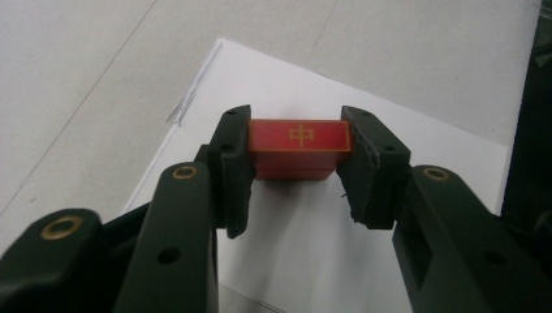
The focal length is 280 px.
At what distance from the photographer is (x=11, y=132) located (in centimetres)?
13.3

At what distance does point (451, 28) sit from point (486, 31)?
0.020 m

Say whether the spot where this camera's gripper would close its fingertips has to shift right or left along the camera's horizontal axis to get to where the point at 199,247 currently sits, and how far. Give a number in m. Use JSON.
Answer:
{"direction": "left", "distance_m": 0.019}

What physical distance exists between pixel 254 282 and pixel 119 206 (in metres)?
0.068

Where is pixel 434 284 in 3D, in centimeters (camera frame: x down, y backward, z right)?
(2.8, -6.2, 3.5)

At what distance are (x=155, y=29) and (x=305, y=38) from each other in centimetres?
8.1

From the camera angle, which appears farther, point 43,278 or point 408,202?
point 408,202

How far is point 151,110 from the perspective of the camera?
0.137 m

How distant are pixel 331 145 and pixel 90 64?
0.131 metres

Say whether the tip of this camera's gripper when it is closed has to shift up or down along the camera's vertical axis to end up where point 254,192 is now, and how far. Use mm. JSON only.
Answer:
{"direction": "down", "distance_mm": 20}

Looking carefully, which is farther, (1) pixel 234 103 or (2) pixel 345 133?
(1) pixel 234 103

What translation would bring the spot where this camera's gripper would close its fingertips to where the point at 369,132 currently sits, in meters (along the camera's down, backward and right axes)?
(-0.003, 0.017, 0.025)

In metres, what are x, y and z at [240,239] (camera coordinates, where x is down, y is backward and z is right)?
(0.035, -0.120, -0.015)

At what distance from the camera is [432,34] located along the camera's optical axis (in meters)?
0.154

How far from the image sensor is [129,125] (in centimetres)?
13.5

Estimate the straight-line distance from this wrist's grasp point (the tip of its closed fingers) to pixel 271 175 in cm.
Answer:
2.0

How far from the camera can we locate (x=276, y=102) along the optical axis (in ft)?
0.456

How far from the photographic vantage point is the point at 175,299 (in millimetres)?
45

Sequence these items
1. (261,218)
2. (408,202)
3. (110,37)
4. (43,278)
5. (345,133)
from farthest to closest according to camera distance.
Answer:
(110,37)
(261,218)
(345,133)
(408,202)
(43,278)

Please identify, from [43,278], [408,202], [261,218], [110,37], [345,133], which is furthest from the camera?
[110,37]

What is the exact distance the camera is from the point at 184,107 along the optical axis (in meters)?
0.137

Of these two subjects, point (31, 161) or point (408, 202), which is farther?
point (31, 161)

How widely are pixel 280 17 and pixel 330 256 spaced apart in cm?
12.5

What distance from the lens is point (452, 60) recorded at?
5.88 inches

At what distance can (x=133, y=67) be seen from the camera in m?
0.144

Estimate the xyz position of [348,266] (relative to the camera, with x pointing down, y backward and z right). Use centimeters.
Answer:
(4.6, -11.8, 3.0)

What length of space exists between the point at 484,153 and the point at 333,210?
79 mm
